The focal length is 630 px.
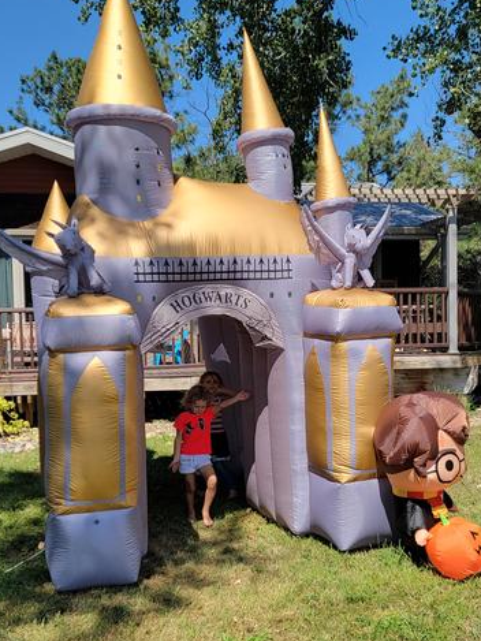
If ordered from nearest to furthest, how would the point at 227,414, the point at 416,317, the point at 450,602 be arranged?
the point at 450,602 → the point at 227,414 → the point at 416,317

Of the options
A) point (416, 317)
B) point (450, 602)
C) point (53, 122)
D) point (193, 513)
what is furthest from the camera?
point (53, 122)

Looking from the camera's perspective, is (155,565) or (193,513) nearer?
(155,565)

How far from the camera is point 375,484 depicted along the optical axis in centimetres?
490

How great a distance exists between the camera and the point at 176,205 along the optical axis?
17.0ft

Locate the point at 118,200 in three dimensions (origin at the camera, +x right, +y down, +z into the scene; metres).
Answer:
(-0.94, -0.92, 4.98)

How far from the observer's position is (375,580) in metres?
4.35

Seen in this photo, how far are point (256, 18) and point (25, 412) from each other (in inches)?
333

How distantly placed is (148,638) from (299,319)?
2711mm

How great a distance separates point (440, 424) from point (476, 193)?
30.6 ft

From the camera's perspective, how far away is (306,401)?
5210 mm

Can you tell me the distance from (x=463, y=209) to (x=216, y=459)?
27.5ft

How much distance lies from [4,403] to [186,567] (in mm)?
6418

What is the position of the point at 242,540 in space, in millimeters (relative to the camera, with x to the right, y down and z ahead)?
(19, 1892, 5366)

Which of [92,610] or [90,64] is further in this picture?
[90,64]

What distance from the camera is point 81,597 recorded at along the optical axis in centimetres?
425

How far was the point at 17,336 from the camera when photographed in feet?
39.0

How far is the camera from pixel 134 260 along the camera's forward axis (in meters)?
4.83

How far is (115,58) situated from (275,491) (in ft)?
12.5

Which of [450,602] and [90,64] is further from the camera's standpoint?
[90,64]

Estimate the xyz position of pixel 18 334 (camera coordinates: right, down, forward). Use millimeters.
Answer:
(-3987, 259, 11570)

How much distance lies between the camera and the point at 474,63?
33.1ft

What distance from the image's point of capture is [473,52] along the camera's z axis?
404 inches
